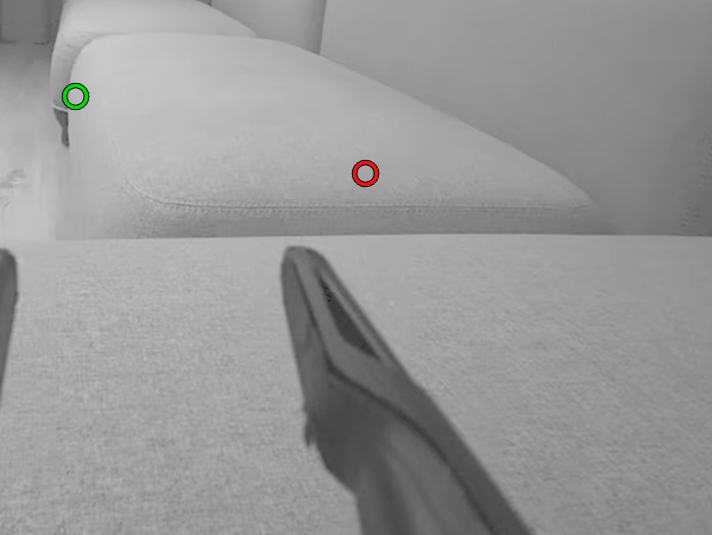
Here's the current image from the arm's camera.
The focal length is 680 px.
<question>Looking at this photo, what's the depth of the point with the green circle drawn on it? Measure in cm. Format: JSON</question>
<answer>{"answer_cm": 119.6}</answer>
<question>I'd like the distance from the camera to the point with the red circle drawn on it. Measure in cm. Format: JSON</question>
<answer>{"answer_cm": 73.9}</answer>
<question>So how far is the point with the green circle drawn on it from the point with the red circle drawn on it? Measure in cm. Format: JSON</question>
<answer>{"answer_cm": 73.4}</answer>
